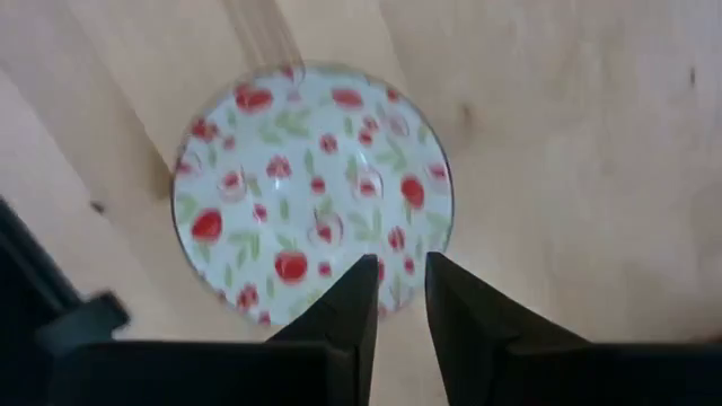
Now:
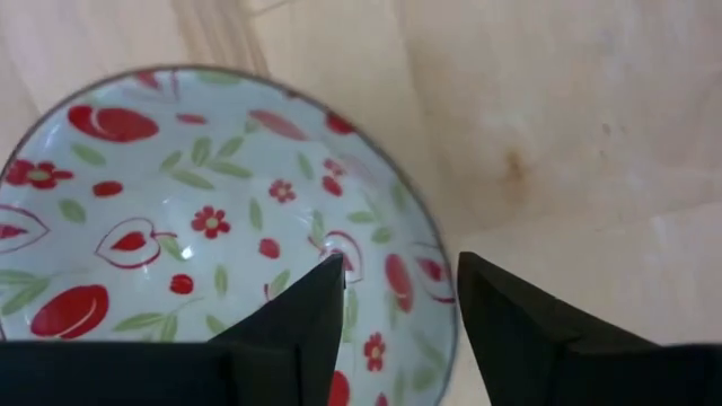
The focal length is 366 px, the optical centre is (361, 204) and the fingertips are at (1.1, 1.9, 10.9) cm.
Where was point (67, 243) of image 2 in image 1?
[206, 179]
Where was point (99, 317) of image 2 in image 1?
[218, 231]
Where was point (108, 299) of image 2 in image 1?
[221, 219]
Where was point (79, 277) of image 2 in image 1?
[209, 203]
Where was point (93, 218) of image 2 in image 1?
[218, 164]
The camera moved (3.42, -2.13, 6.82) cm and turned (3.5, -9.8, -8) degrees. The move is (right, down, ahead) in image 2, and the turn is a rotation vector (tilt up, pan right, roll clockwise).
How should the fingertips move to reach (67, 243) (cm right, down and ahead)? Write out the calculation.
Match in image 1: (206, 179)
Lens distortion: small
With the camera's turn undone = (206, 179) rotated by (-3.5, 9.8, 8) degrees = (279, 186)
Parallax in x = 279 - 67 = 212 px
Pixels from centre = 279 - 361 = -82 px
Depth = (focal length * move right - pixels from centre * move ahead) / parallax = (366 * 3.42 - (-82) * 6.82) / 212 = (1251.72 - (-559.24)) / 212 = 1810.96 / 212 = 8.5 cm
Right of the camera = (x - centre x) * depth / focal length = (67 - 361) * 8.5 / 366 = -6.8 cm
Down from the camera = (y - centre y) * depth / focal length = (243 - 204) * 8.5 / 366 = 0.9 cm
From the fingertips = (right, down, depth) - fingertips = (-6.8, 0.9, 8.5) - (1.1, 1.9, 10.9) = (-7.9, -1.0, -2.4) cm
Would closing now pinch that exact spot? no
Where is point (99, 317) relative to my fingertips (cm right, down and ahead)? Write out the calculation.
Match in image 1: (218, 231)
Lens distortion: small
With the camera's turn undone = (218, 231) rotated by (-3.5, 9.8, 8) degrees = (282, 237)
Parallax in x = 282 - 99 = 183 px
Pixels from centre = 282 - 361 = -79 px
Depth = (focal length * move right - pixels from centre * move ahead) / parallax = (366 * 3.42 - (-79) * 6.82) / 183 = (1251.72 - (-538.78)) / 183 = 1790.5 / 183 = 9.8 cm
Right of the camera = (x - centre x) * depth / focal length = (99 - 361) * 9.8 / 366 = -7.0 cm
Down from the camera = (y - centre y) * depth / focal length = (317 - 204) * 9.8 / 366 = 3.0 cm
From the fingertips = (right, down, depth) - fingertips = (-7.0, 3.0, 9.8) - (1.1, 1.9, 10.9) = (-8.1, 1.1, -1.1) cm
Would closing now pinch that exact spot? no
